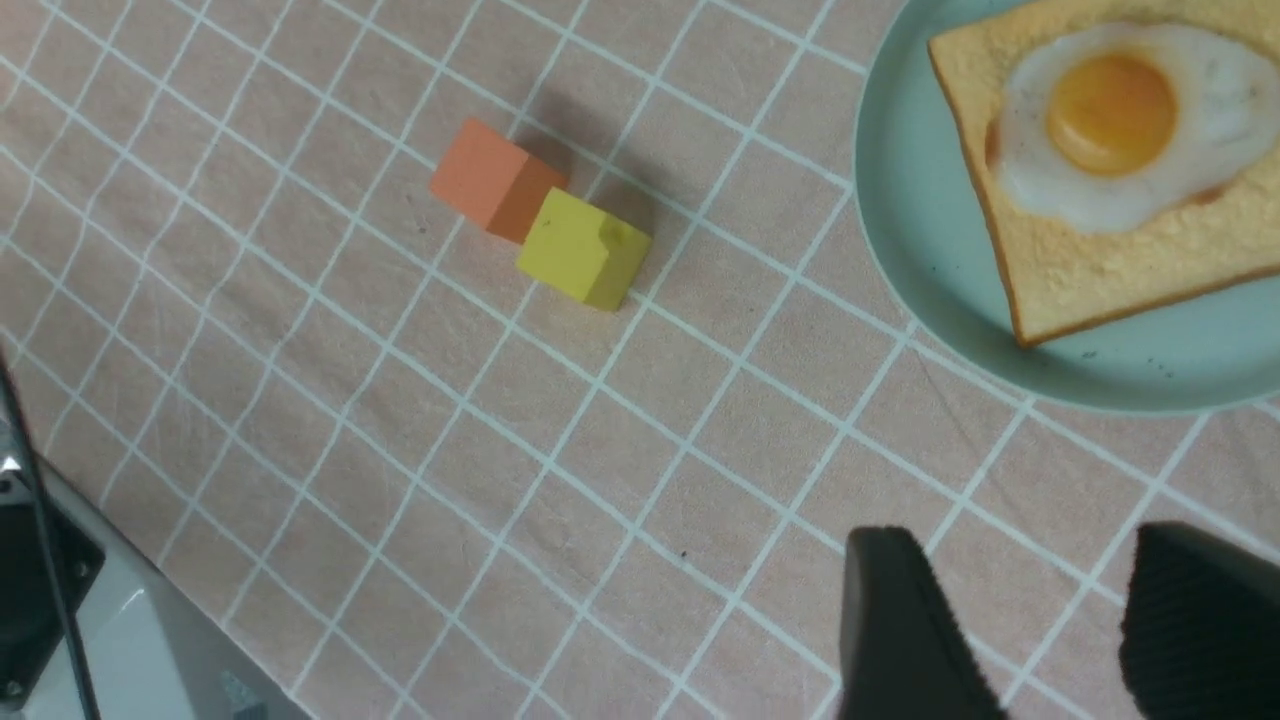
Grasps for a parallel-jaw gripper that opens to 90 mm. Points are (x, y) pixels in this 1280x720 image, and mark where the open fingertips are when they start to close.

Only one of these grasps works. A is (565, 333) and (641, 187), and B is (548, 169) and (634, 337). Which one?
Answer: A

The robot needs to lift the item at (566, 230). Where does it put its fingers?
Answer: [[554, 338], [639, 175]]

